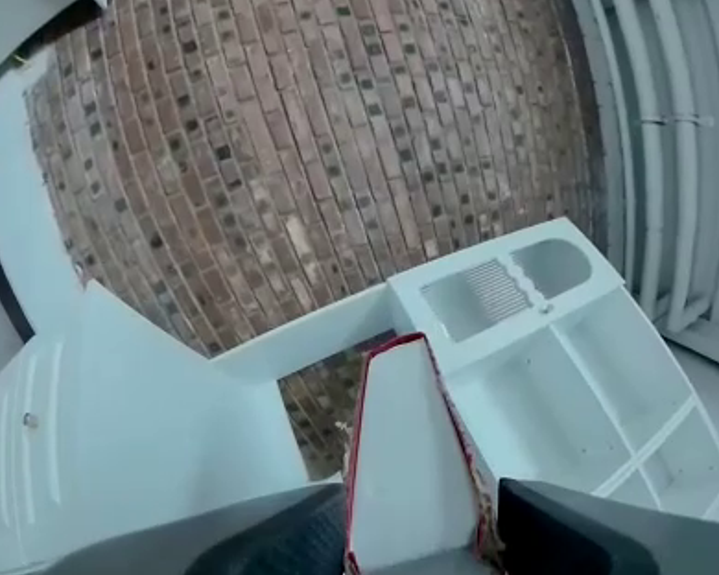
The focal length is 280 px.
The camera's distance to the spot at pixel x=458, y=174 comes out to 99.9cm.
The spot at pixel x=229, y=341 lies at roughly 98.2cm from the camera.
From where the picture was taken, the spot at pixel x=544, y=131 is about 101.2cm away.
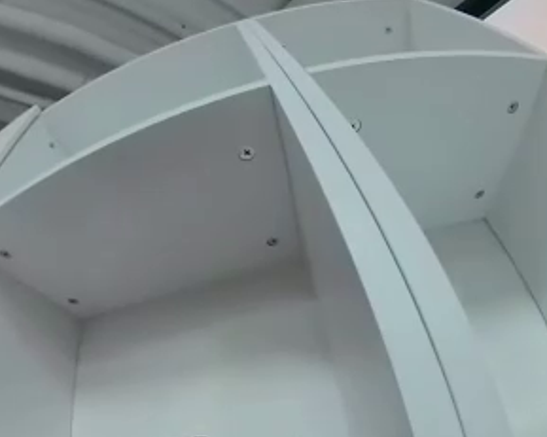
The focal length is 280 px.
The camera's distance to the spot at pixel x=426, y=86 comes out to 26.1cm.
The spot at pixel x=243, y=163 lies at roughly 28.4cm from the camera.
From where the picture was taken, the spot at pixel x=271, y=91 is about 23.9cm away.
